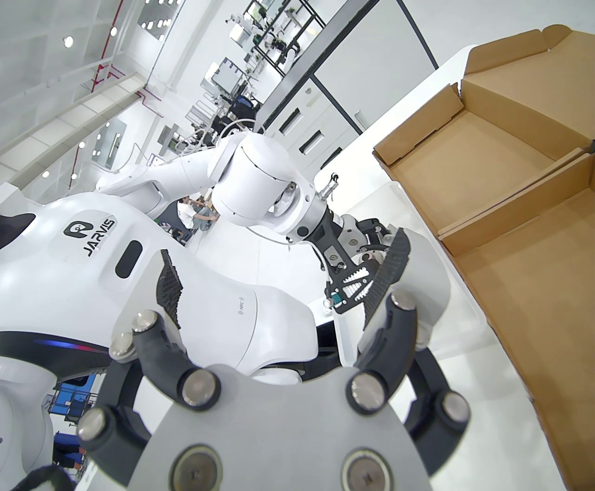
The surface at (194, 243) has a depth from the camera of 453.4 cm.
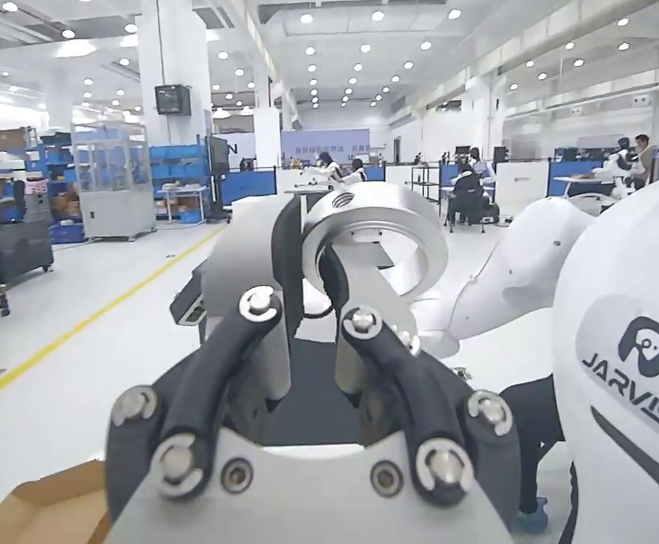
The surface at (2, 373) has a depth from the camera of 217.6 cm.
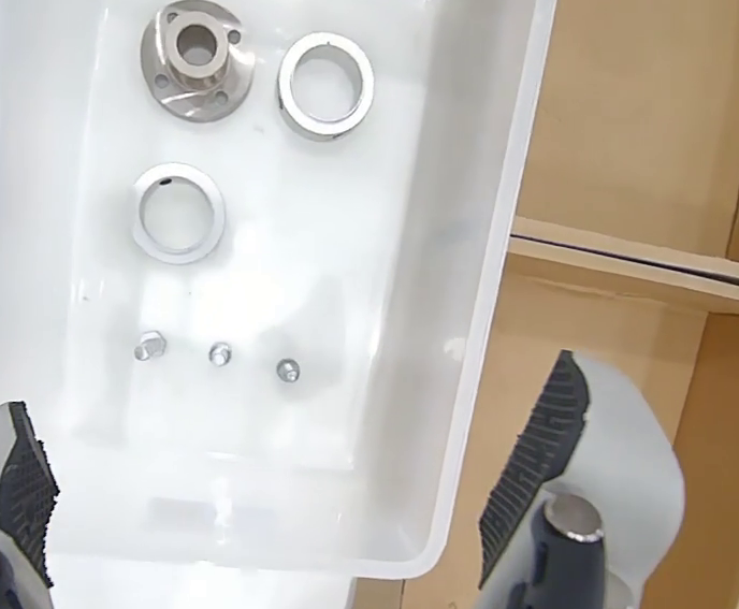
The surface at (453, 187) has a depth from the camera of 26.0 cm.
